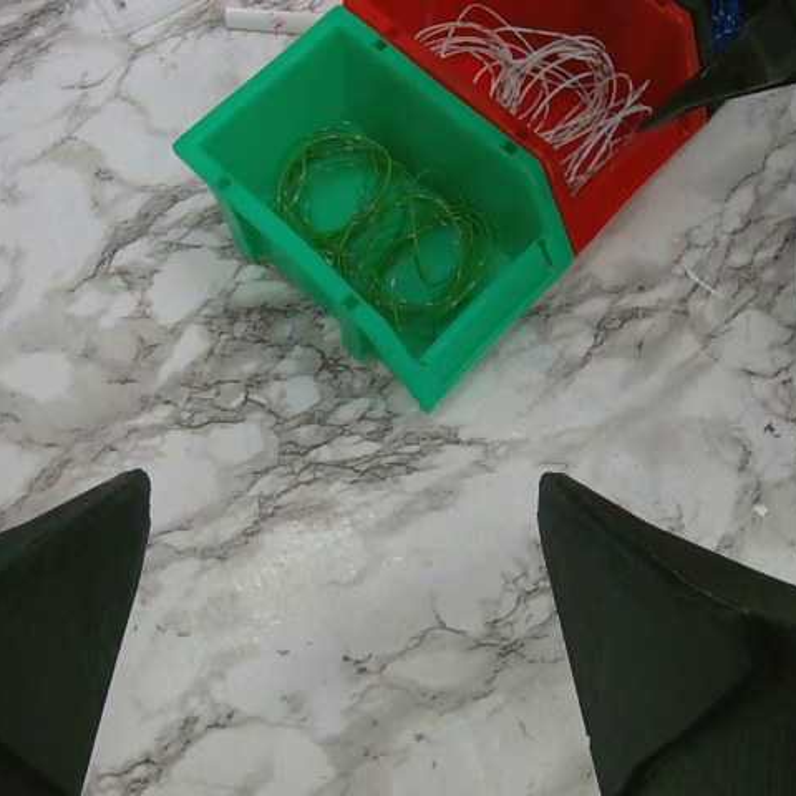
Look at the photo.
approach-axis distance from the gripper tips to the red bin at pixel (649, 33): 30.0 cm
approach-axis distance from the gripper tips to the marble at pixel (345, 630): 4.8 cm
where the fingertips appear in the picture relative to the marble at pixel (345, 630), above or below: above
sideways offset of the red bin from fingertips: right 15.9 cm
